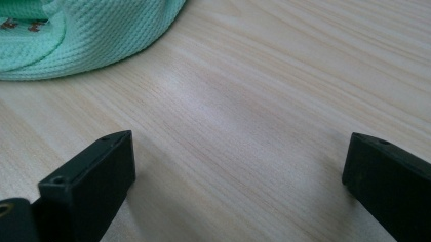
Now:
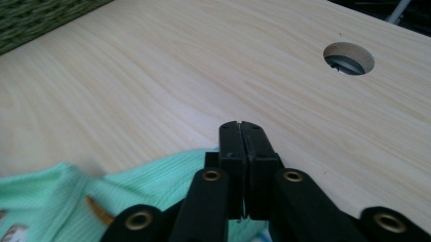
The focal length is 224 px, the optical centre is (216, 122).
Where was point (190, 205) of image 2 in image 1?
on the gripper
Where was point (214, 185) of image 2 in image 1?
on the gripper
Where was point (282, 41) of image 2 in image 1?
out of view
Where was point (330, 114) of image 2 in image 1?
out of view
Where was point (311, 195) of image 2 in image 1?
on the gripper
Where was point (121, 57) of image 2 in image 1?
out of view
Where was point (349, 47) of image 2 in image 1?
out of view
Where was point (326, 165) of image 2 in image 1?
out of view
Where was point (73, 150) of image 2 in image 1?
out of view
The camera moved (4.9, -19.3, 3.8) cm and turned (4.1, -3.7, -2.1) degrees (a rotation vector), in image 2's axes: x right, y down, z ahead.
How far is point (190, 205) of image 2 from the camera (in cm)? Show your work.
In image 1: it moves with the camera, so can't triangulate
Depth by eye ≈ 5.7 cm
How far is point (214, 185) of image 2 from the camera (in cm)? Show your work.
In image 1: it moves with the camera, so can't triangulate
Depth by eye ≈ 6.5 cm
